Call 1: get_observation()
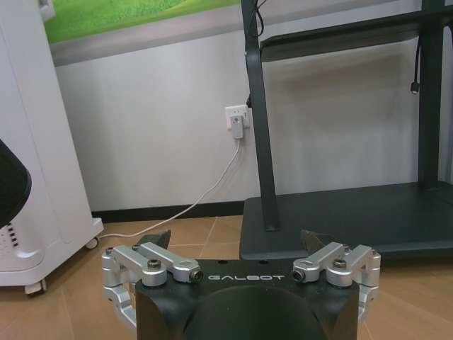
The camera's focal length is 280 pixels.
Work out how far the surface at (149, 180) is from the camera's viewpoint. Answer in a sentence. The surface at (149, 180) sits about 1169 mm away.
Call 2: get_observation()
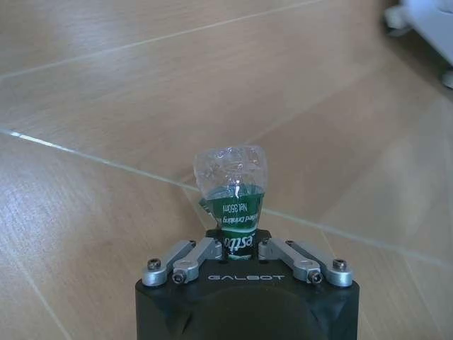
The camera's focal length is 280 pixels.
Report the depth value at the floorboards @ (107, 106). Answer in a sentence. The floorboards @ (107, 106) sit about 250 mm away.
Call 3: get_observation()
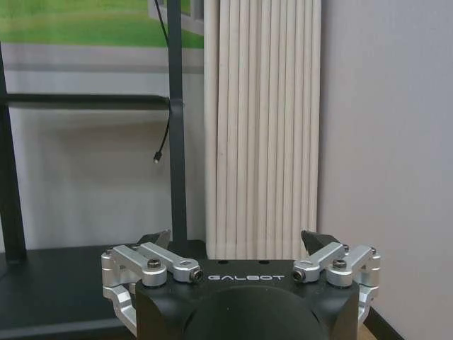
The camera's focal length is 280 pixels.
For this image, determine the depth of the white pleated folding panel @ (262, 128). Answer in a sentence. I'd estimate 877 mm.
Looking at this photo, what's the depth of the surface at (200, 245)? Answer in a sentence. The camera is 991 mm from the surface at (200, 245).
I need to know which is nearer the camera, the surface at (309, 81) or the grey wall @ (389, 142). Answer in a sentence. It looks like the grey wall @ (389, 142) is nearer.
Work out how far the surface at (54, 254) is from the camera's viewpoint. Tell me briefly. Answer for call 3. 916 mm, roughly.
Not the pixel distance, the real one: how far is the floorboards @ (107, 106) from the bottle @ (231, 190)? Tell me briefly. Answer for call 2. About 148 mm apart.
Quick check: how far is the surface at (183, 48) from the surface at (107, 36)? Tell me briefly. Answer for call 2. Roughly 79 mm.
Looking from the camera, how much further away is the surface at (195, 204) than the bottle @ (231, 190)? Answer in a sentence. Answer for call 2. It's 95 mm farther away.
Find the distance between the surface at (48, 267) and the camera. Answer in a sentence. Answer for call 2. Its depth is about 207 mm.
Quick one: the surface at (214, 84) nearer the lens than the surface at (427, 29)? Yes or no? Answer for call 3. no
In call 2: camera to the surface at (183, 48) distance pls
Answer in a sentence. I'd estimate 303 mm.
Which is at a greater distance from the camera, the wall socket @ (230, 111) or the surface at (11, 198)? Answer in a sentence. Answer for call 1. The more distant is the wall socket @ (230, 111).
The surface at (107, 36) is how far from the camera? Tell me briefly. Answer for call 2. Maybe 261 mm.
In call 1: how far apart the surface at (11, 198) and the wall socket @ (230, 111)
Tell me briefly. Close to 739 mm.
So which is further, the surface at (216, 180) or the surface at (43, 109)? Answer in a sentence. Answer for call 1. The surface at (216, 180) is further.
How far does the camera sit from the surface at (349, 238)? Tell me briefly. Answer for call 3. 796 mm, roughly.
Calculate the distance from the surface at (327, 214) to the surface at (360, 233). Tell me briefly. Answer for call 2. Best guess: 73 mm.
